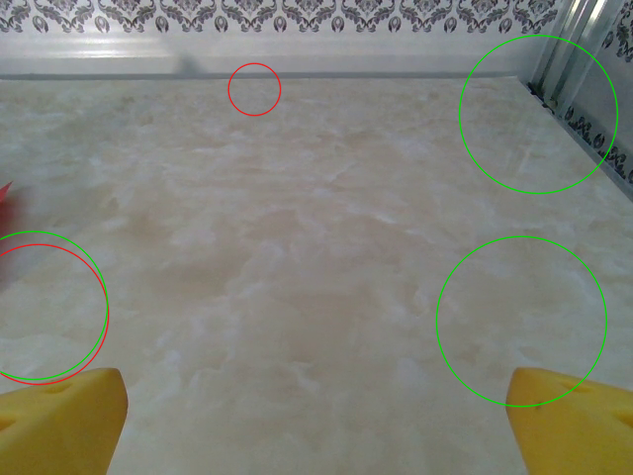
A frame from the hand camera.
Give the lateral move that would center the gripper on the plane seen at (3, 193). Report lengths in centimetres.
20.3 left
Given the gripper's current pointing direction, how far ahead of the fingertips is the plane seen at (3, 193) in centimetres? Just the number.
17.0
